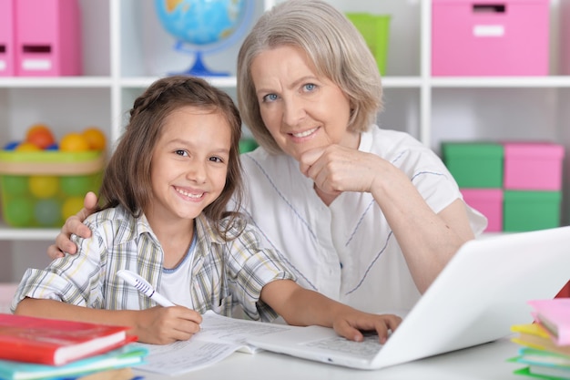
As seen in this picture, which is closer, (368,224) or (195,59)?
(368,224)

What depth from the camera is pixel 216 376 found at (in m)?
1.05

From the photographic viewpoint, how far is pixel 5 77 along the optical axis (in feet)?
8.80

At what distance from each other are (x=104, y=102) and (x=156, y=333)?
1952 millimetres

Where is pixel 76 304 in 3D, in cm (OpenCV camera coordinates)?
(-36, 20, 141)

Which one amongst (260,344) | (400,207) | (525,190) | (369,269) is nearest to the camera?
(260,344)

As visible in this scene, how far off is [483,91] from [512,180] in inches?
17.8

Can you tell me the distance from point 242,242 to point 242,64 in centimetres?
39

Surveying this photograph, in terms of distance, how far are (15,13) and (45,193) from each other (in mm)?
599

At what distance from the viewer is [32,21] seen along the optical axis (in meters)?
2.68

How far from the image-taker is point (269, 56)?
1.65 meters

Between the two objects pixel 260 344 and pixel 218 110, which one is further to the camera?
pixel 218 110

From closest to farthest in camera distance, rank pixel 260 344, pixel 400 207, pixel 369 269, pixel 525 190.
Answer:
pixel 260 344
pixel 400 207
pixel 369 269
pixel 525 190

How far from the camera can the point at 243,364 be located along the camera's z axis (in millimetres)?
1113

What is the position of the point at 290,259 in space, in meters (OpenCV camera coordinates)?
(0.01, 0.15, 1.80)

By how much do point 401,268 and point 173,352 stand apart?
0.69 meters

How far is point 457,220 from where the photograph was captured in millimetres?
1630

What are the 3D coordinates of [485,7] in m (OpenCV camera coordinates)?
(0.69, -0.62, 2.78)

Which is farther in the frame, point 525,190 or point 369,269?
point 525,190

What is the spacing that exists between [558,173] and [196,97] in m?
1.42

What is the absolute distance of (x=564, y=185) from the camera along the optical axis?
2814 millimetres

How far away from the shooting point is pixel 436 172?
5.61ft

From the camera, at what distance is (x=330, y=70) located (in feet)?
5.44
